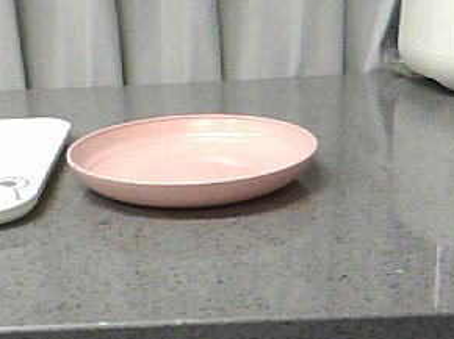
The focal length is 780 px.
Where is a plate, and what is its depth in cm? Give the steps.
Location: (182, 160)
Endpoints: (68, 160), (310, 160)
Size in pixels = 310 - 68 = 242 px
True size ≈ 18.9 cm
Distance = focal length · true size / size in pixels = 780 · 18.9 / 242 = 60.9 cm
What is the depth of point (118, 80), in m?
1.012
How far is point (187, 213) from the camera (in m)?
0.554
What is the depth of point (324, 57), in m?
1.004
